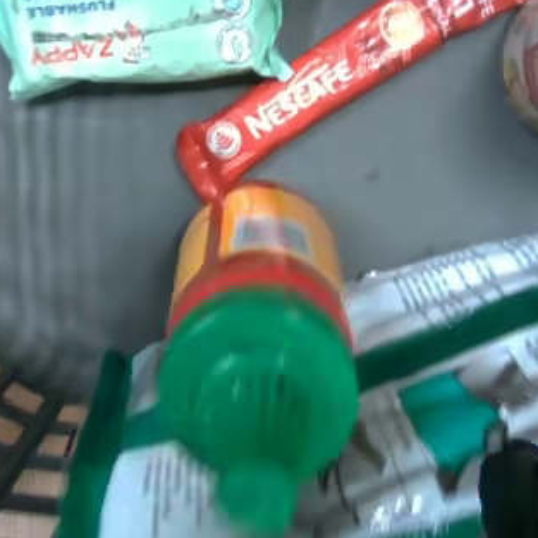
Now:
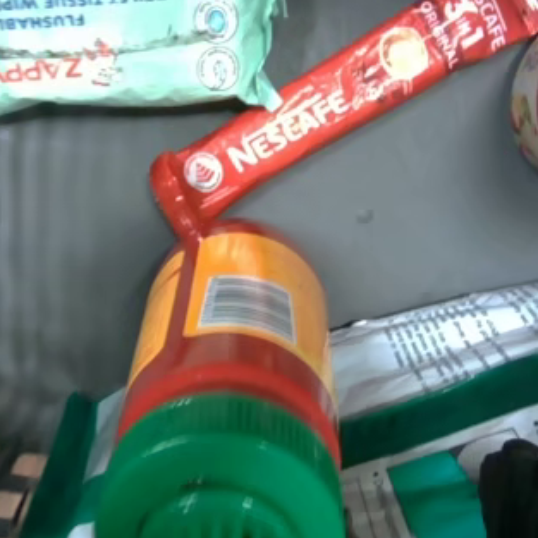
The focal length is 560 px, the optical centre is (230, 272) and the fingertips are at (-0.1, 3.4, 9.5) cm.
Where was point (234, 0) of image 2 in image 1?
out of view
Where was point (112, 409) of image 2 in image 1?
[147, 357]
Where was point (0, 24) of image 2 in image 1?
[41, 11]
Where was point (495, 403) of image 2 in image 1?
[492, 329]
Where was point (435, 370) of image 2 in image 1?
[439, 308]
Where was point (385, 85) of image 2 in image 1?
[386, 54]
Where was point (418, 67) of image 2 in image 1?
[415, 37]
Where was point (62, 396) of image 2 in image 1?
[99, 353]
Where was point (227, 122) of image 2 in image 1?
[244, 94]
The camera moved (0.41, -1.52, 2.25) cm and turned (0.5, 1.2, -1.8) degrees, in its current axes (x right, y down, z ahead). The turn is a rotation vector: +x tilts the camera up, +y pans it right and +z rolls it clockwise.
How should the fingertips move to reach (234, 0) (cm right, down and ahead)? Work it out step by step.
Match in image 1: out of view, so can't triangulate
Depth ≈ 17.6 cm
Right of the camera = (x − centre x) × depth ÷ focal length = (234 − 230) × 17.6 ÷ 560 = 0.1 cm
Down from the camera = (y − centre y) × depth ÷ focal length = (0 − 272) × 17.6 ÷ 560 = -8.5 cm
From the fingertips = (right, down, depth) − fingertips = (0.1, -8.5, 17.6) − (-0.1, 3.4, 9.5) = (0.2, -11.9, 8.1) cm
Between the fingers? no
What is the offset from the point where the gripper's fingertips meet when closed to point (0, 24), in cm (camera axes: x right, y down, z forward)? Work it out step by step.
Match in image 1: (41, 11)
Lens distortion: small
Corrected for the turn = (41, 11) rotated by (-0.5, -1.2, 1.8) degrees = (37, 9)
Parallax in x = 37 − 0 = 37 px
Pixels from centre = 37 − 230 = -193 px
Depth = (focal length × move right − pixels from centre × move ahead) ÷ parallax = (560 × 0.41 − (-193) × 2.25) ÷ 37 = (229.6 − (-434.25)) ÷ 37 = 663.85 ÷ 37 = 17.9 cm
Right of the camera = (x − centre x) × depth ÷ focal length = (0 − 230) × 17.9 ÷ 560 = -7.4 cm
Down from the camera = (y − centre y) × depth ÷ focal length = (24 − 272) × 17.9 ÷ 560 = -7.9 cm
From the fingertips = (right, down, depth) − fingertips = (-7.4, -7.9, 17.9) − (-0.1, 3.4, 9.5) = (-7.3, -11.3, 8.4) cm
Between the fingers? no
